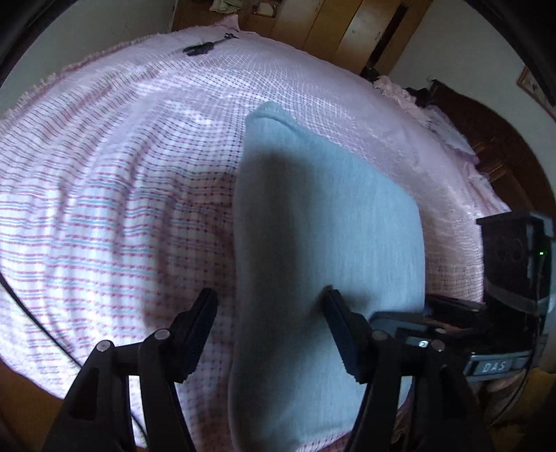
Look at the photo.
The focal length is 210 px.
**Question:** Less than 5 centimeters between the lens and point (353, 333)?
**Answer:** no

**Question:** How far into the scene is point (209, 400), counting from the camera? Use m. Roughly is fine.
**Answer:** about 0.11 meters

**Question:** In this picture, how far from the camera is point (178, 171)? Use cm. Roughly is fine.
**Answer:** about 15 centimeters

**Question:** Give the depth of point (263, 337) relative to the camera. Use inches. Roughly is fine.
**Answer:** about 4 inches

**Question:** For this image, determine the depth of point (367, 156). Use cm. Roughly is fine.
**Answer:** about 27 centimeters

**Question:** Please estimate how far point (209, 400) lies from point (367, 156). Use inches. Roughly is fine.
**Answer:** about 13 inches

